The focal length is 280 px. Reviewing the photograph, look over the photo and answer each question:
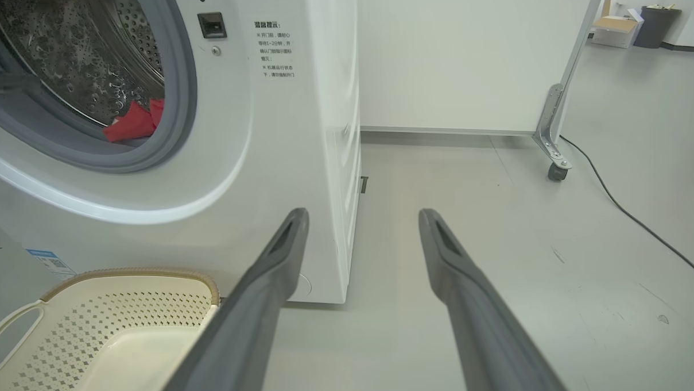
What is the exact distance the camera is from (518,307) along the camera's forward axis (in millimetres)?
467

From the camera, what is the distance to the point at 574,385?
1.184 ft

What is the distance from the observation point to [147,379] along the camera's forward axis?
0.388m

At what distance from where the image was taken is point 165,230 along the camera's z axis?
38.7cm

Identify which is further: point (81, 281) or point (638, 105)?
point (638, 105)

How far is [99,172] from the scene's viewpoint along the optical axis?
356mm

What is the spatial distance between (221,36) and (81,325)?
0.477 m

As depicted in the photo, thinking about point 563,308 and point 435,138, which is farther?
point 435,138

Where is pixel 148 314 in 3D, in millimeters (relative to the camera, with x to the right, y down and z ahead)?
(-323, 193, 438)

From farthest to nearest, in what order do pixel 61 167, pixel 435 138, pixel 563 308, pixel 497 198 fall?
pixel 435 138
pixel 497 198
pixel 563 308
pixel 61 167

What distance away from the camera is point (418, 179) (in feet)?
2.602

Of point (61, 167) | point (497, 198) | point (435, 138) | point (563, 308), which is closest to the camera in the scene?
point (61, 167)

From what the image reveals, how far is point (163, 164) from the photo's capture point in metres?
0.342

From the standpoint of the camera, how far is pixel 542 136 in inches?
32.76

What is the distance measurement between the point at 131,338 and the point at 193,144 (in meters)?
0.365

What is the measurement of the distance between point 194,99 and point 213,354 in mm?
297

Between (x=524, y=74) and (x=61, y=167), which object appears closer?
(x=61, y=167)

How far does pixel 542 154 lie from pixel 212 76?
3.116 feet

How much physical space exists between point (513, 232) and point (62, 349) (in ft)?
2.734

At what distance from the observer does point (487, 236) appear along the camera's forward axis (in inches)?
23.98

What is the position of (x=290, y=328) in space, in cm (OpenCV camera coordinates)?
(-9.7, 22.6, 46.1)

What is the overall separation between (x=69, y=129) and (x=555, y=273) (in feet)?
2.720

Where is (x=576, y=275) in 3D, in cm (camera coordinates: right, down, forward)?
(44.3, 15.3, 51.3)
